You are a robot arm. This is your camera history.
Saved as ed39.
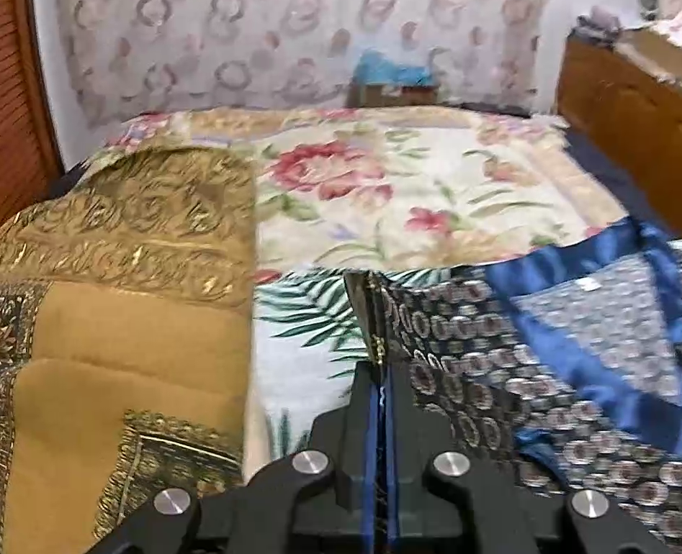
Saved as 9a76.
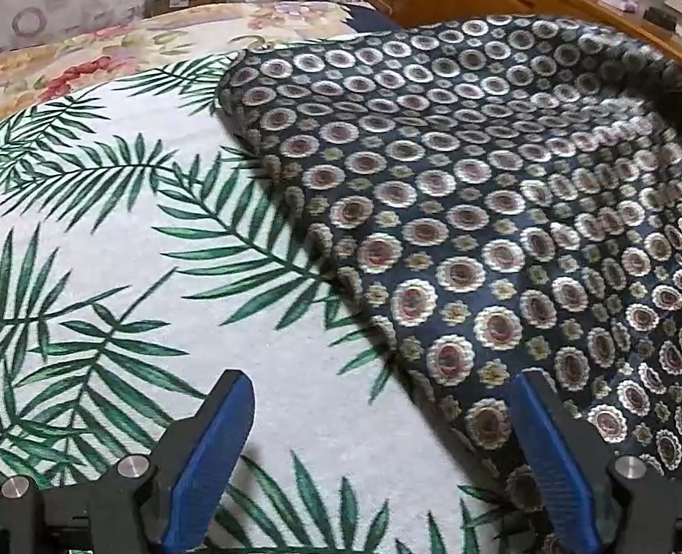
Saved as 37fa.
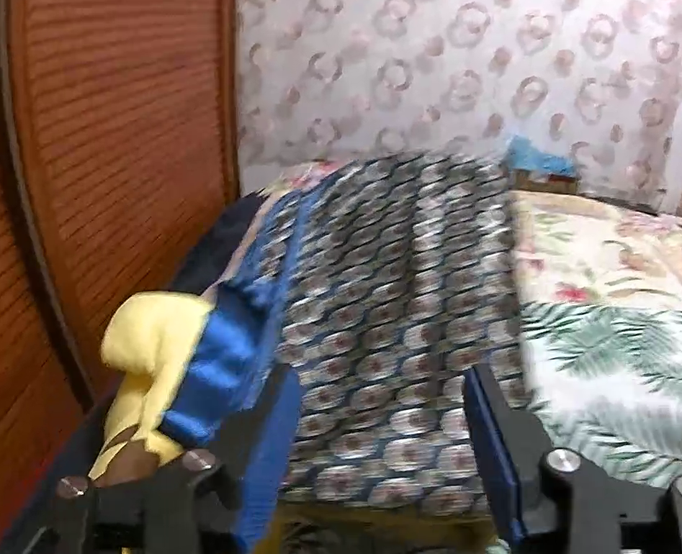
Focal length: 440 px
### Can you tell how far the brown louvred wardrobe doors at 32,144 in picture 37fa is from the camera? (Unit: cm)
About 52.5 cm from the camera.

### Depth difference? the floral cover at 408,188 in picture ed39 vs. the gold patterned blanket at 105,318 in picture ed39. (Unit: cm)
My estimate is 78.0 cm.

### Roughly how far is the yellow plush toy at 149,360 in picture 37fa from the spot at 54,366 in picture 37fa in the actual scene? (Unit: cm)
Best guess: 37.6 cm.

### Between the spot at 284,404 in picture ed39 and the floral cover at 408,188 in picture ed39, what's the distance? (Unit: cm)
It's about 79.2 cm.

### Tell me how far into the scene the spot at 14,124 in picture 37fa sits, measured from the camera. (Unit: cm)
48.3 cm, roughly.

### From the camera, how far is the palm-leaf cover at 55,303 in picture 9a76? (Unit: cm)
16.0 cm from the camera.

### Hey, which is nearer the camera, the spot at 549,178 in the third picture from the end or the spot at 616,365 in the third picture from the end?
Going with the spot at 616,365 in the third picture from the end.

